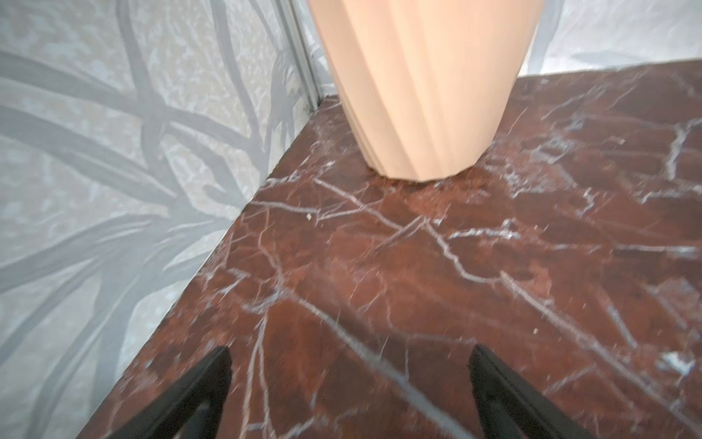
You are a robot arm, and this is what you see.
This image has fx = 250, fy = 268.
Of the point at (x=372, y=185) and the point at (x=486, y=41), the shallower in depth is the point at (x=486, y=41).
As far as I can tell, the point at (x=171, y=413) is 0.065 meters from the camera.
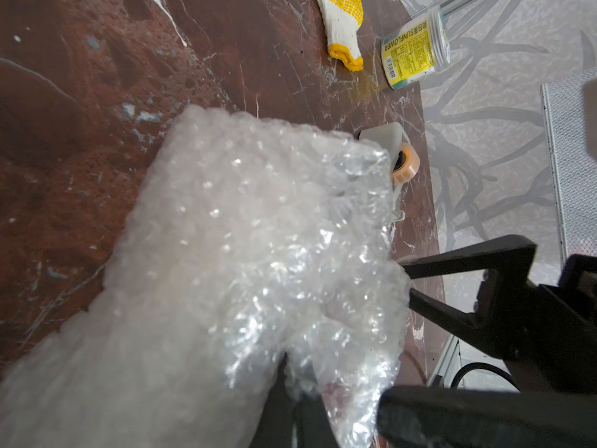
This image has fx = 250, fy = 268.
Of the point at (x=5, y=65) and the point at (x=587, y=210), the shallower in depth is the point at (x=5, y=65).
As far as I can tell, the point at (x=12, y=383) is 0.088 meters from the camera.
